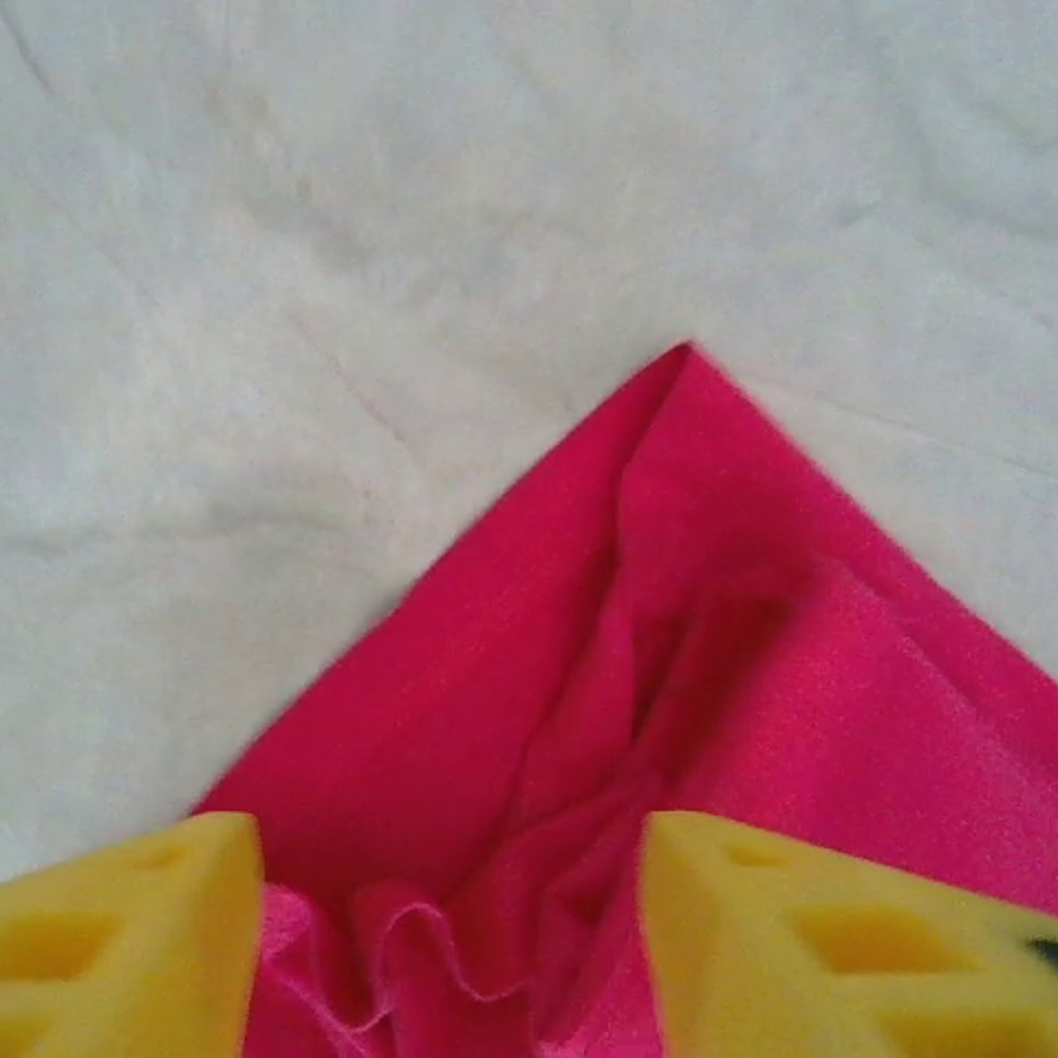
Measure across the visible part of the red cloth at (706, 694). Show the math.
True size ~ 19.7 cm
Opposite edges: (231, 770), (1010, 647)
Apparent size = sqrt((1010 - 231)**2 + (770 - 647)**2) = 789 px
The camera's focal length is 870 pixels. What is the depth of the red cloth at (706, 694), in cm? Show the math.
Depth = focal length * true size / apparent size = 870 * 19.7 / 789 = 21.7 cm
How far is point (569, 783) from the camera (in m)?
0.196
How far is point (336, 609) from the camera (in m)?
0.193
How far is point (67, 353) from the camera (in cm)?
18.2
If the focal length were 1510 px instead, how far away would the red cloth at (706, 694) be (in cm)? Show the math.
Depth = focal length * true size / apparent size = 1510 * 19.7 / 789 = 37.7 cm
